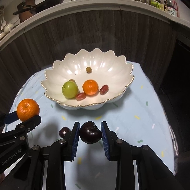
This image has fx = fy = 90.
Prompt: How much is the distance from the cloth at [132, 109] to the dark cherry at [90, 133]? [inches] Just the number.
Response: 6.4

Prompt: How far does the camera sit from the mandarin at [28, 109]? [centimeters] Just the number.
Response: 12.0

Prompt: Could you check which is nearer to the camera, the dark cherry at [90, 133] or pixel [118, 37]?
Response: dark cherry at [90, 133]

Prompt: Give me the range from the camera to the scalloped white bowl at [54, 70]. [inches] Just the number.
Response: 11.9

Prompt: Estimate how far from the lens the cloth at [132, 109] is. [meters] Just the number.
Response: 0.222

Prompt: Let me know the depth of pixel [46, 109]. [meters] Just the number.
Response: 0.249

